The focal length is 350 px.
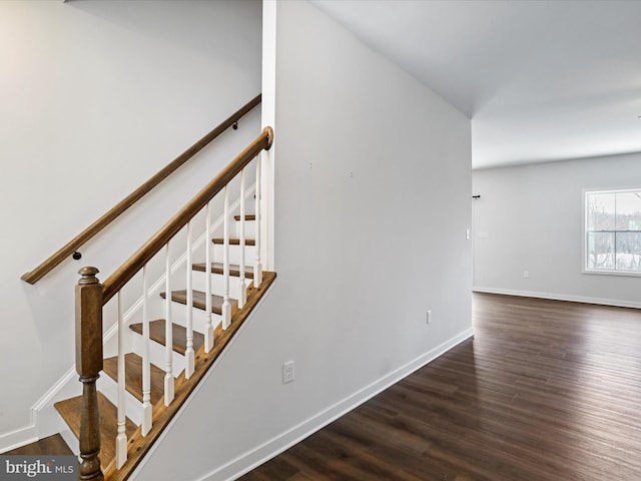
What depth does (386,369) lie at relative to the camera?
9.25ft

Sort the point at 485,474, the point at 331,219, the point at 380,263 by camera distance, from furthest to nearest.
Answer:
the point at 380,263 → the point at 331,219 → the point at 485,474

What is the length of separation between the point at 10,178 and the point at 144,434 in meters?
1.63

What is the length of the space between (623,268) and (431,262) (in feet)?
15.7

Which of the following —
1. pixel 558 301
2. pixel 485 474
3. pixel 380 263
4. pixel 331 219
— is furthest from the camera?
pixel 558 301

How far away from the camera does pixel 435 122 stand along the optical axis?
3.46 metres

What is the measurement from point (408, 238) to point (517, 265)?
4985mm

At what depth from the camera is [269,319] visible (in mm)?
1932

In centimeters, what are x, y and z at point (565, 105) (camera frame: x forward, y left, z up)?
(372, -257, 141)

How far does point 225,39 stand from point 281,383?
2731 millimetres

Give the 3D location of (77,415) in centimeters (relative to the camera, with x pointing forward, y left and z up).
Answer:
(189, 129, -93)

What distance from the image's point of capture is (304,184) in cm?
212

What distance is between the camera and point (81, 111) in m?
2.25

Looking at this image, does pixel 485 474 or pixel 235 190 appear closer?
pixel 485 474

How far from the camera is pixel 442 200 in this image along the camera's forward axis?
11.8ft

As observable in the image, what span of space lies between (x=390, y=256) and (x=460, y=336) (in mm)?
1784

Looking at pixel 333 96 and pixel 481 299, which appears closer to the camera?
pixel 333 96

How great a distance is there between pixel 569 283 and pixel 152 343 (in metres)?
6.97

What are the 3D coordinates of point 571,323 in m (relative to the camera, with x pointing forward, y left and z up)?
(4.81, -3.40, -1.12)

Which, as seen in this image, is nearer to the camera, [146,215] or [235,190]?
[146,215]

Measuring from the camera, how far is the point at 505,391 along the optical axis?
274 cm

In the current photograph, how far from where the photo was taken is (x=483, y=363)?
131 inches

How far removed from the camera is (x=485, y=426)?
2.24 meters
